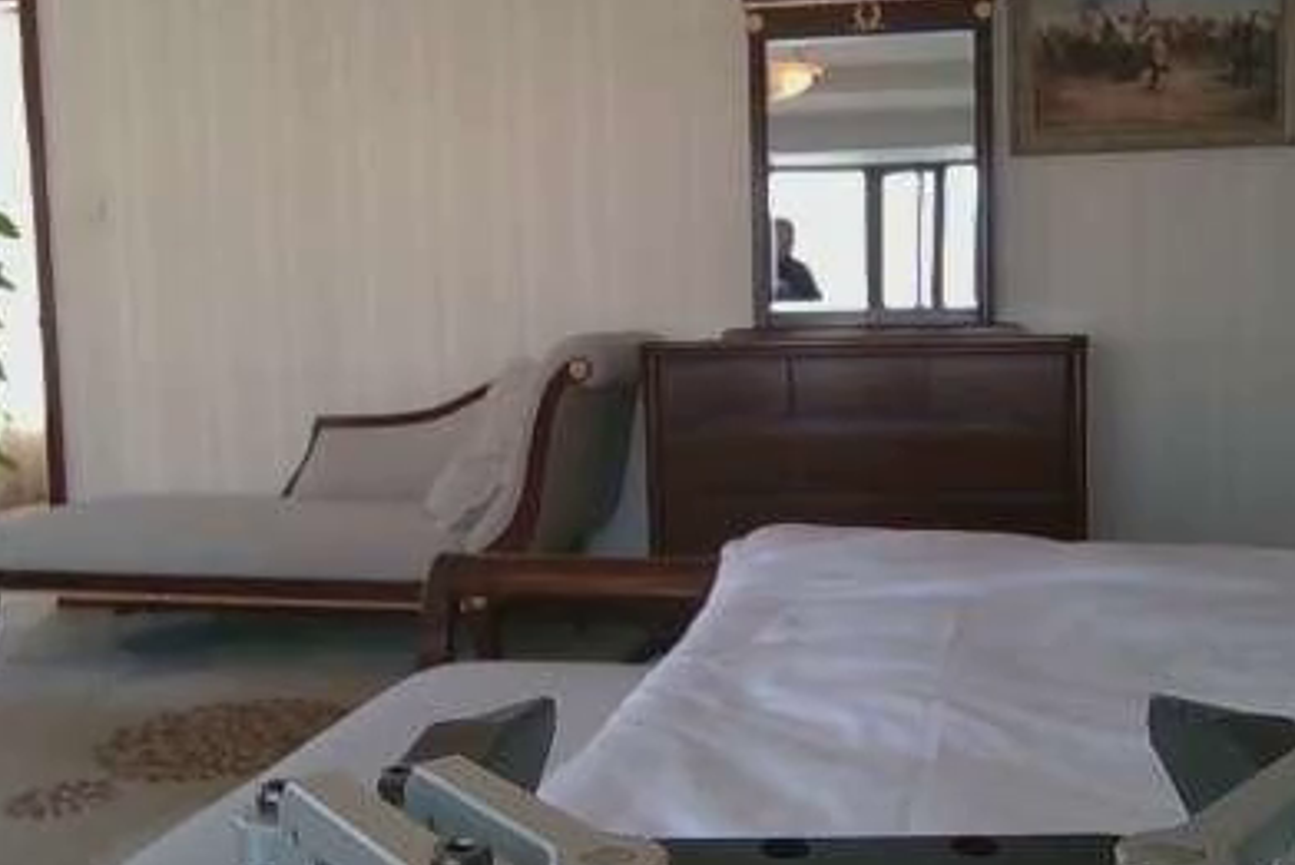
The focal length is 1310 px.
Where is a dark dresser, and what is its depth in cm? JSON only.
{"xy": [773, 425], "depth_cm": 339.9}
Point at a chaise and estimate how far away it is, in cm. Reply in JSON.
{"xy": [508, 465], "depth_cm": 332.3}
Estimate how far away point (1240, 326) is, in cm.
364.4
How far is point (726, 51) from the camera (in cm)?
379.8
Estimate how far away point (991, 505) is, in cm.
332.6
